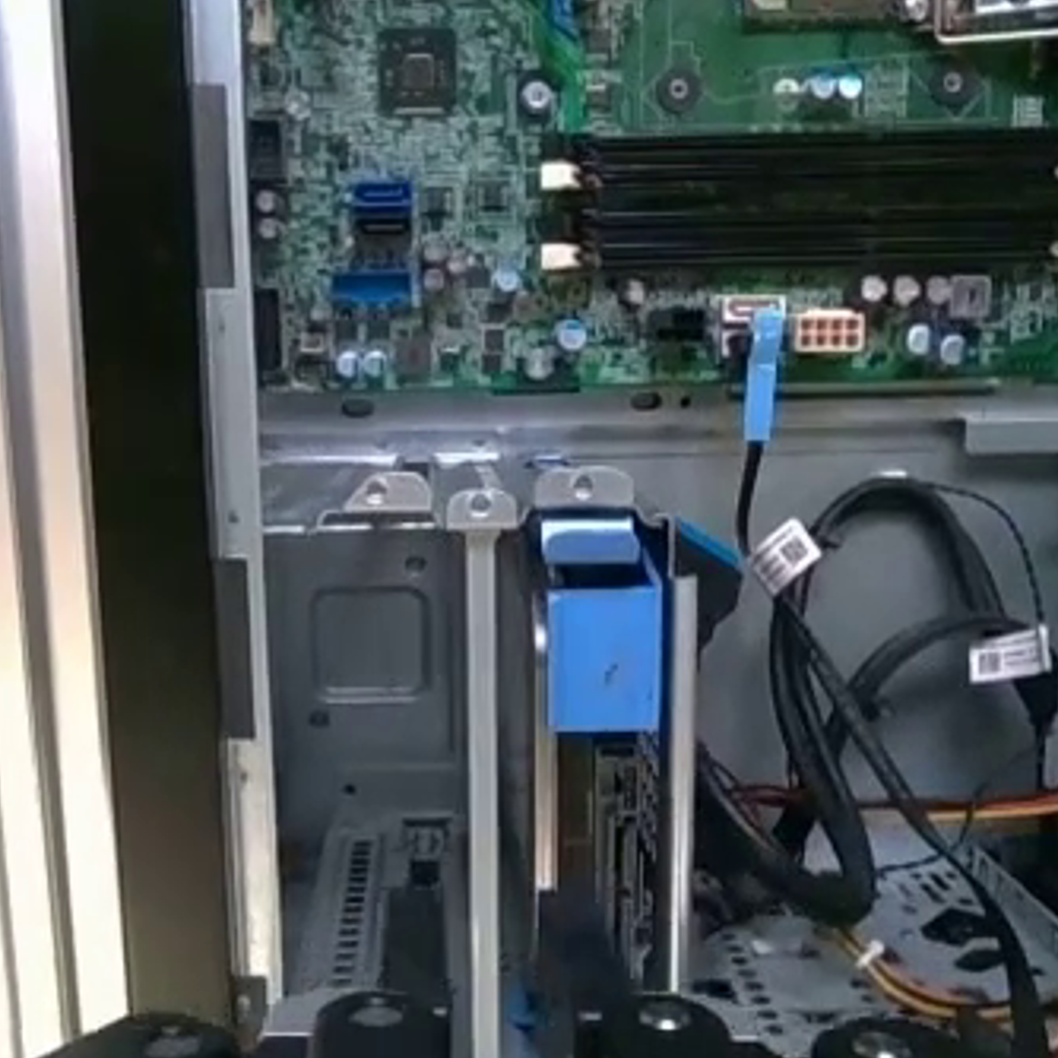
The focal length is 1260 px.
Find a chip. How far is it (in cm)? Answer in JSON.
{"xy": [413, 58], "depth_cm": 34.1}
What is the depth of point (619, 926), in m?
0.239
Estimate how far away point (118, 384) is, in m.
0.203
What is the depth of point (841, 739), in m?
0.355
